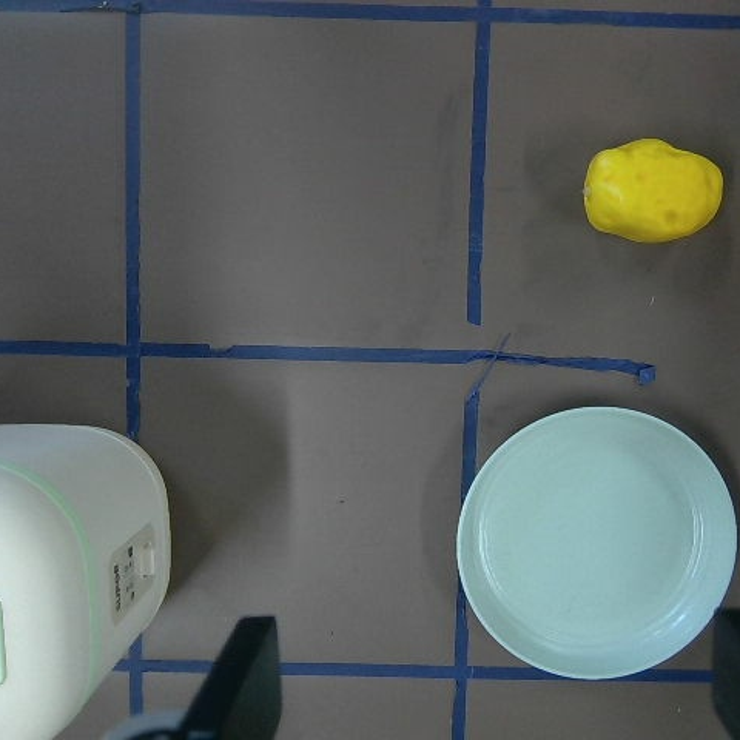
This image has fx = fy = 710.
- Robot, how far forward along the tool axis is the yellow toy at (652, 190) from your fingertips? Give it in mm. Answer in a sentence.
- Only counting the approach direction, the yellow toy at (652, 190) is forward of the fingertip plane by 304 millimetres.
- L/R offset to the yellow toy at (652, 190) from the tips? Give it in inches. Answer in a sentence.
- Centering the tool tip on the yellow toy at (652, 190) calls for a sideways translation of 4.8 inches right.
